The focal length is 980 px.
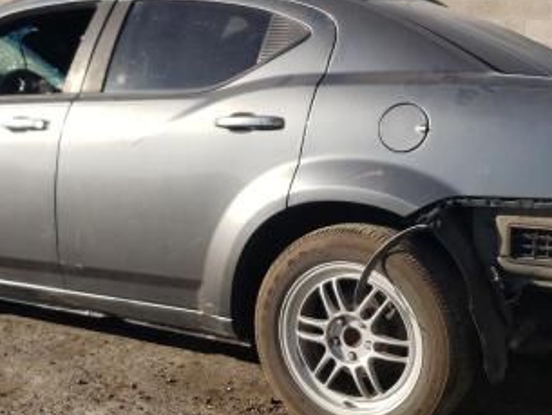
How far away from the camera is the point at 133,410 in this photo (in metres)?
3.91

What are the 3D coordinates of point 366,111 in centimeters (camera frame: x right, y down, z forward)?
(32, -34, 353)

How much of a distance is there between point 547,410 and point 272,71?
172 cm

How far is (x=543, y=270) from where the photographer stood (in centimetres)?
324

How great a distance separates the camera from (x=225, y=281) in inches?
150

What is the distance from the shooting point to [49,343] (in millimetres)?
4623

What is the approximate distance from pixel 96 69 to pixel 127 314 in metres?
1.05

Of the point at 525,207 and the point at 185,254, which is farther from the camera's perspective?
the point at 185,254

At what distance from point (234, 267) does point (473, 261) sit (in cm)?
93

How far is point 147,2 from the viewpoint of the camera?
4196 millimetres

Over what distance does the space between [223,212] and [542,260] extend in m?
1.20

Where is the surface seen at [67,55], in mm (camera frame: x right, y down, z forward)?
(-926, -676, 4348)

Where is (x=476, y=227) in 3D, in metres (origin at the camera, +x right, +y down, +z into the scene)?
(0.68, 0.07, 3.37)

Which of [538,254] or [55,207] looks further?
[55,207]

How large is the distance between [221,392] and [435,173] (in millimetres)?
1383

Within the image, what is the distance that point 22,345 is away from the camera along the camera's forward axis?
4.60 m

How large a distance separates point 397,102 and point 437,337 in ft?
2.73

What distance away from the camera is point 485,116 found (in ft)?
10.9

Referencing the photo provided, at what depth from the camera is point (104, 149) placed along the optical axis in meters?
4.03

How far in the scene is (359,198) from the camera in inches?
137
